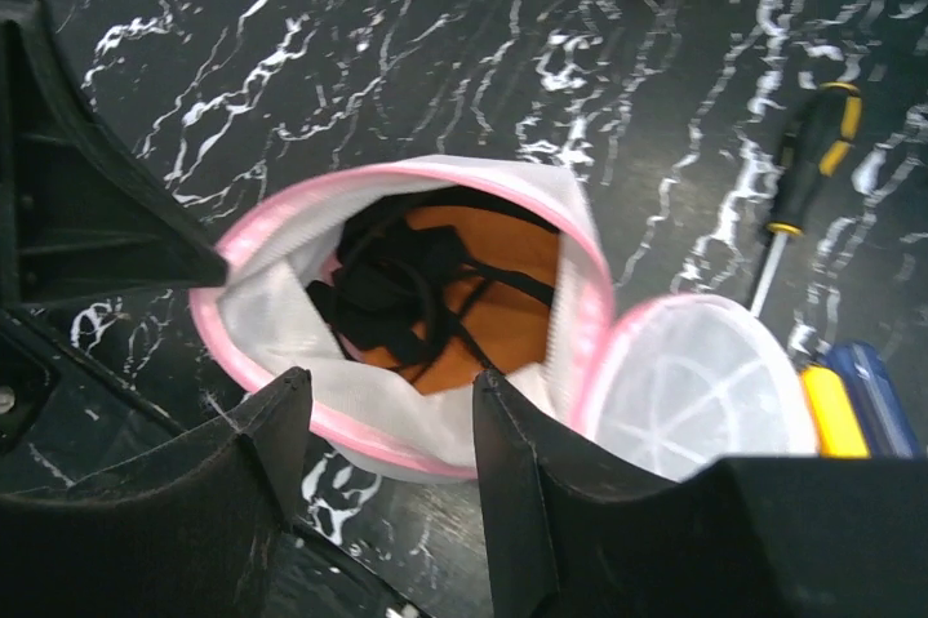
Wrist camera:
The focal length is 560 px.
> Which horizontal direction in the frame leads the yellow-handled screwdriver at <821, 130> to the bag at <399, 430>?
left
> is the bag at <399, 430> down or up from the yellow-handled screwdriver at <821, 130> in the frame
down
